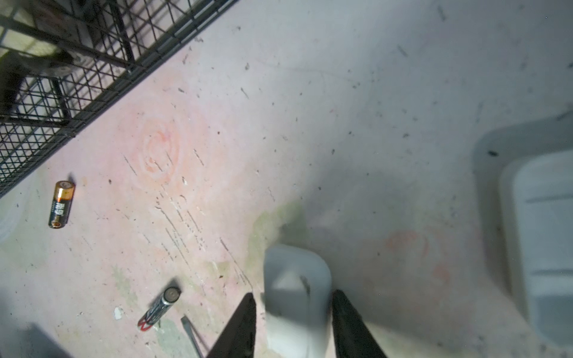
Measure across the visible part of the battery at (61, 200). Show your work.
True span ≈ 4.3 cm
Edge pixels: (56, 228), (66, 180)
Span in pixels = √((66 - 56)² + (228 - 180)²) = 49 px
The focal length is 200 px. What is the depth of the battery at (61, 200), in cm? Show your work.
Depth = focal length · true span / span in pixels = 200 · 4.3 / 49 = 17.6 cm
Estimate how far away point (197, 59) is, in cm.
10.7
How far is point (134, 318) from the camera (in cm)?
16.2
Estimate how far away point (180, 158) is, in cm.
12.1
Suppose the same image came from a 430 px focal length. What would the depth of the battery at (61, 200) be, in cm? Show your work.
Depth = focal length · true span / span in pixels = 430 · 4.3 / 49 = 37.7 cm
